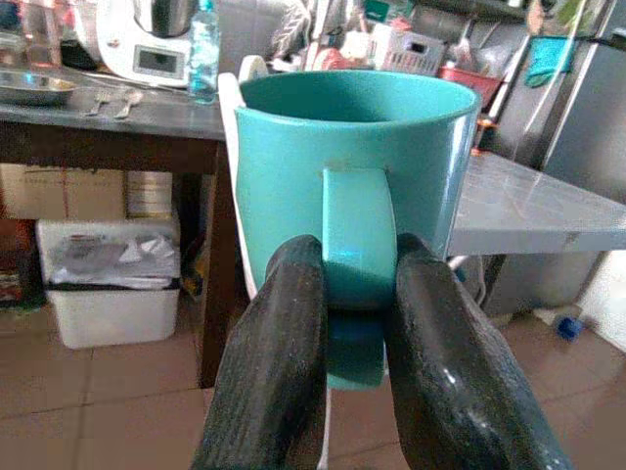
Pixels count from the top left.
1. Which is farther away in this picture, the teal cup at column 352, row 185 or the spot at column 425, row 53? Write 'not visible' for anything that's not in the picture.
The spot at column 425, row 53.
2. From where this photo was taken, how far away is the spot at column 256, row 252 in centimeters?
13.4 centimetres.
